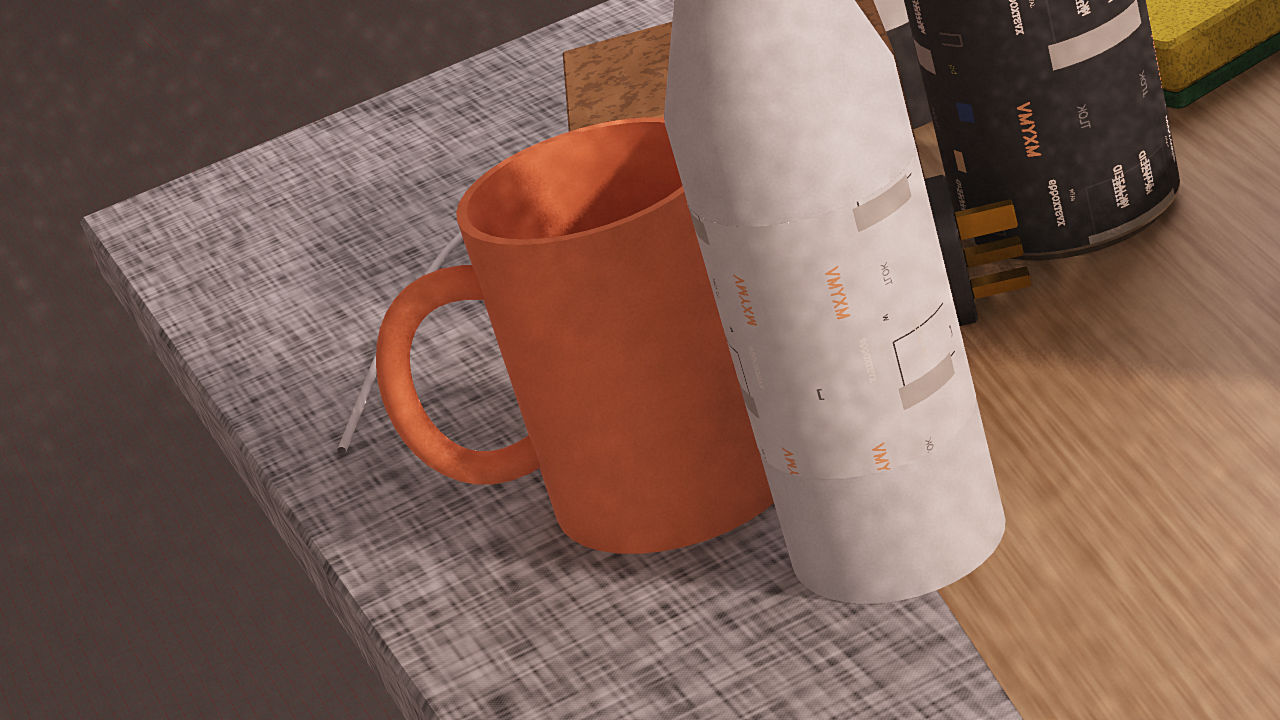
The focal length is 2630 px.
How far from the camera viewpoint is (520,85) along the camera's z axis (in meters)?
1.11

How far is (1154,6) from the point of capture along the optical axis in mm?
937

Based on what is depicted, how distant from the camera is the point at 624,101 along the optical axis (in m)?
0.87

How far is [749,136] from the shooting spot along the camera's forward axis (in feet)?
2.10

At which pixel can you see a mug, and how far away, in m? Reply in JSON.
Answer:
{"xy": [594, 344], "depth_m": 0.723}

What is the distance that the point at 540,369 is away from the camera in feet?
2.41

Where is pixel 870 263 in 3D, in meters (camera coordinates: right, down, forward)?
(0.057, -0.024, 0.656)

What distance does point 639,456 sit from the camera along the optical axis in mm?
739

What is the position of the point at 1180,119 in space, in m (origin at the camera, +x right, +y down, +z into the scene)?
(0.187, -0.083, 0.910)

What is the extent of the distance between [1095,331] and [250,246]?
1.240 ft

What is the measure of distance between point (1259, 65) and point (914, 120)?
12.4 centimetres

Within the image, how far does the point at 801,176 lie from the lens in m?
0.64

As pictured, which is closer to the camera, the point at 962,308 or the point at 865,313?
the point at 865,313

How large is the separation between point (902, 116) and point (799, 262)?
1.78 inches

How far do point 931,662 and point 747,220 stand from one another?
123mm

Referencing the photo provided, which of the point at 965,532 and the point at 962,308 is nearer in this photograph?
the point at 965,532

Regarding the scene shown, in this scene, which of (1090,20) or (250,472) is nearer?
(1090,20)

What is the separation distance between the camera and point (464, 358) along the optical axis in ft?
2.94
